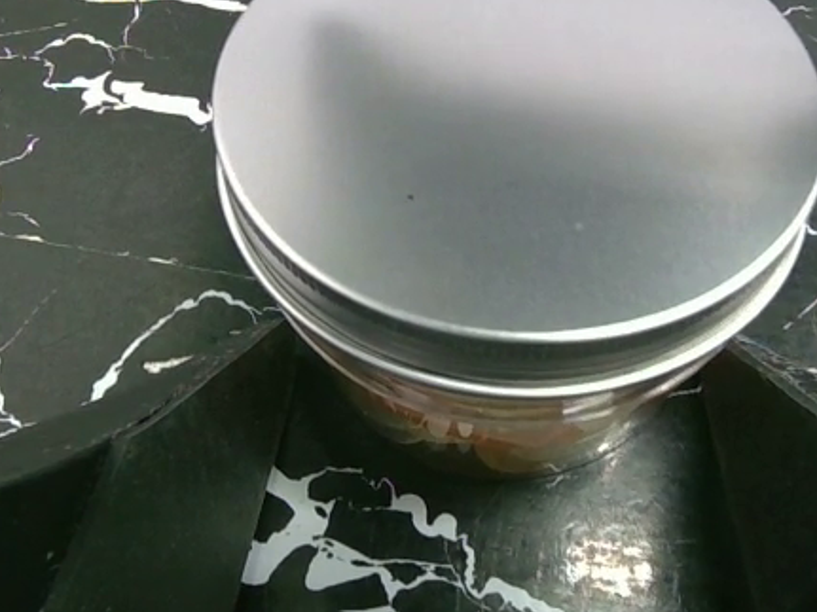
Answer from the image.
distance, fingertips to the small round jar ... 6.6 cm
